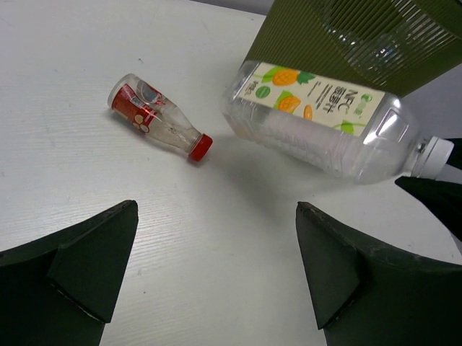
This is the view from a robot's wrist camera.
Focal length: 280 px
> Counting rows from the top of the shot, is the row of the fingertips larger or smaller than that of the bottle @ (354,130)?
larger
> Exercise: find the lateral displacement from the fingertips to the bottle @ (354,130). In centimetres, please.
12.1cm to the right
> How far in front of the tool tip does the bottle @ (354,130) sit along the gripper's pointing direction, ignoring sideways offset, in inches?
4.5in
